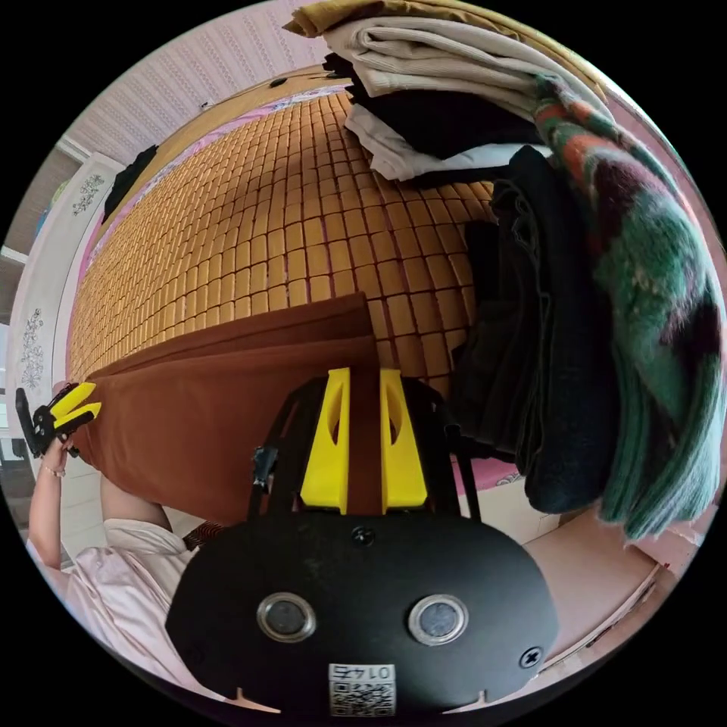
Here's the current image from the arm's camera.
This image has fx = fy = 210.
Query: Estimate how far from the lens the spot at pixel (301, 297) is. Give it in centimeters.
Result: 22.8 centimetres.
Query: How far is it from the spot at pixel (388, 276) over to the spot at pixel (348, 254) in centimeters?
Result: 5.5 centimetres.
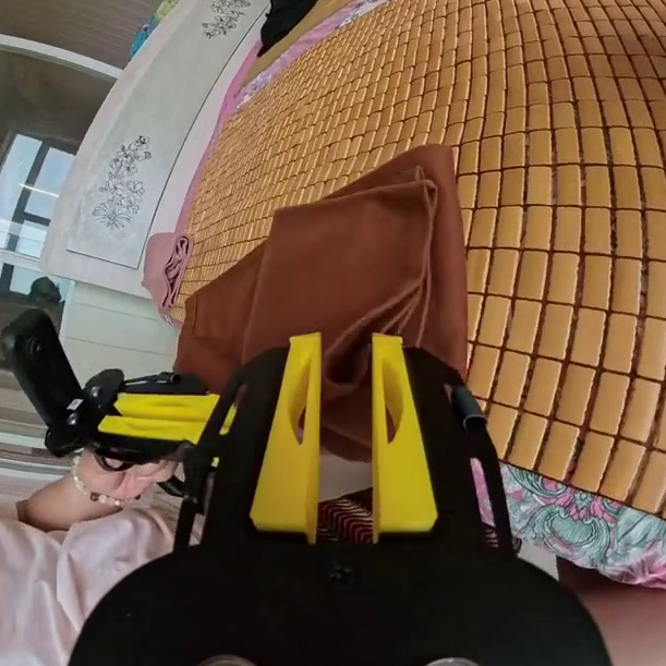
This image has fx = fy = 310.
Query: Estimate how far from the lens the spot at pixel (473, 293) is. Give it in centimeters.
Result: 25.0 centimetres.
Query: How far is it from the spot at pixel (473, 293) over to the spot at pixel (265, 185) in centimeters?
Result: 54.8 centimetres.
